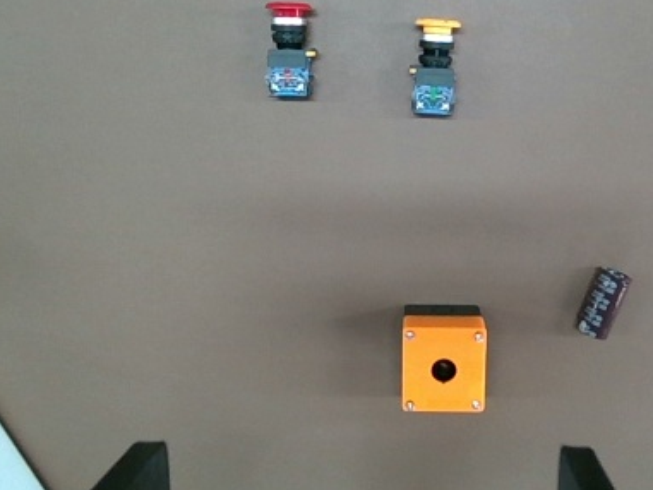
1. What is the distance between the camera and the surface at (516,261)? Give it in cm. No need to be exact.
60 cm, roughly.
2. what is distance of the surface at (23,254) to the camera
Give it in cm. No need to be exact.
That's 66 cm.
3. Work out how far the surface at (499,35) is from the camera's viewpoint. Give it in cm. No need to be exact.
The depth is 55 cm.
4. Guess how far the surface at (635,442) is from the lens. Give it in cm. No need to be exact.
I'd say 63 cm.
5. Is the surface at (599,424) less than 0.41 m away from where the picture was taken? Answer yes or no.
no
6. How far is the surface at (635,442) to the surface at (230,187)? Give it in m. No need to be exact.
I get 0.46 m.
